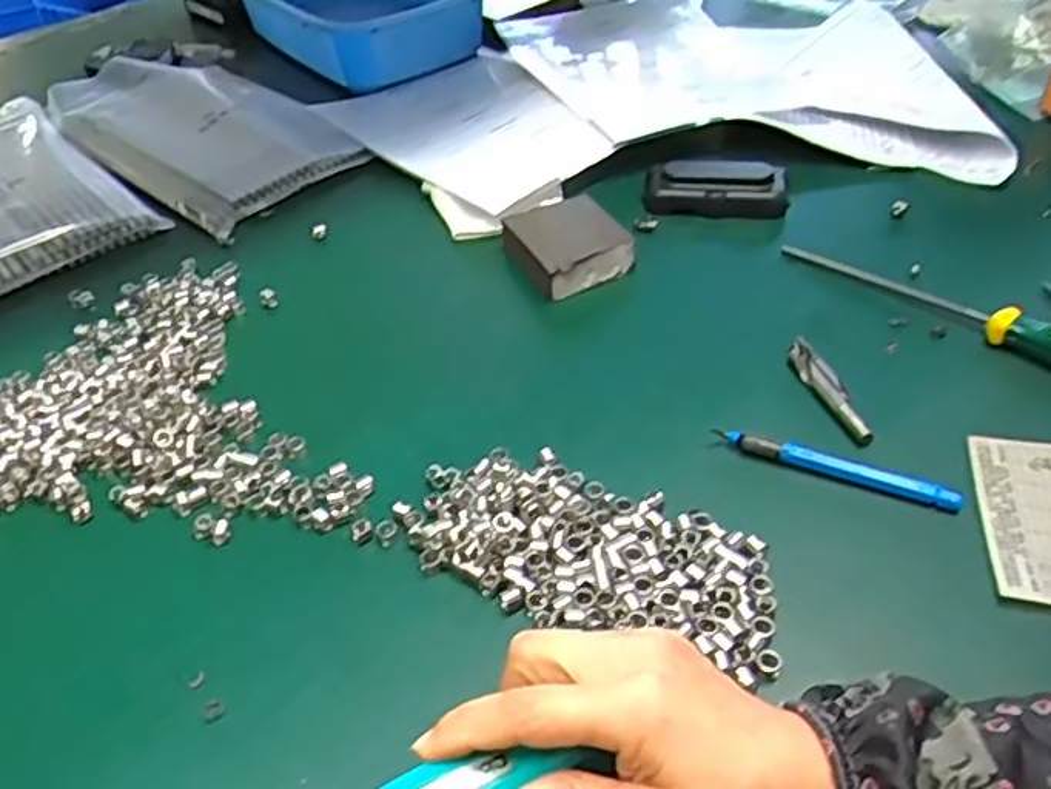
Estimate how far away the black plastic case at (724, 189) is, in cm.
64.3
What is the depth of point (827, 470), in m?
0.439
